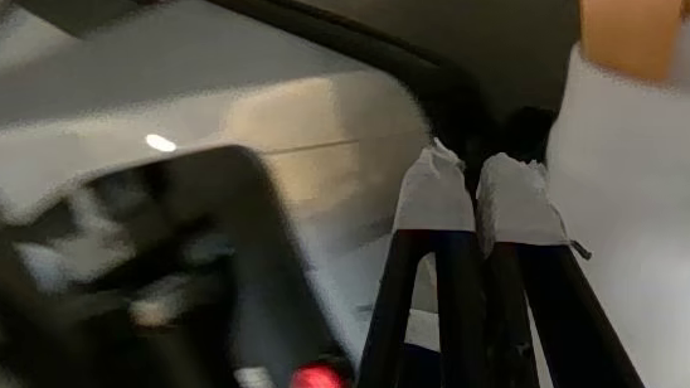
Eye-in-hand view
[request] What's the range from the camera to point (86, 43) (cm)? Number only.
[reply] 50.4
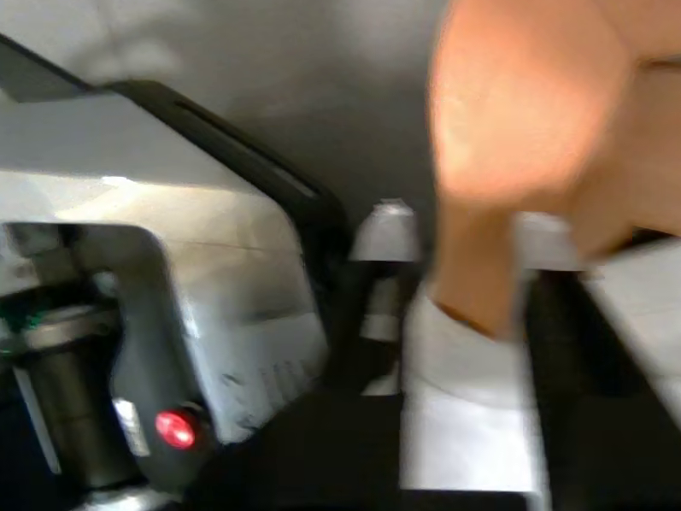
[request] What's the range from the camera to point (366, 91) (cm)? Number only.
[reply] 55.6
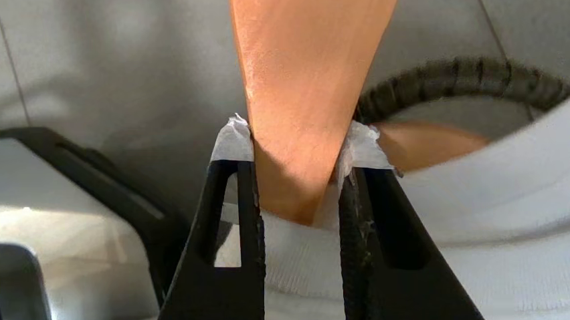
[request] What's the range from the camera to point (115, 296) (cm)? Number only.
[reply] 30.4
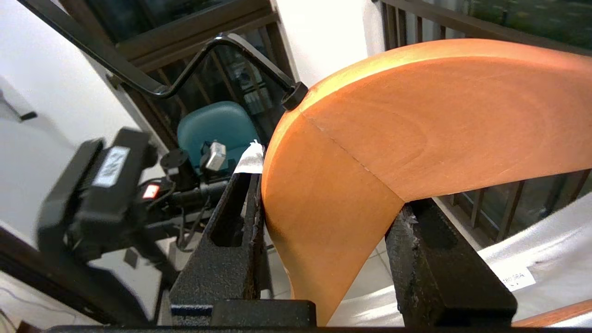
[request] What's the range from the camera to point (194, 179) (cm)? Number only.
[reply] 61.8
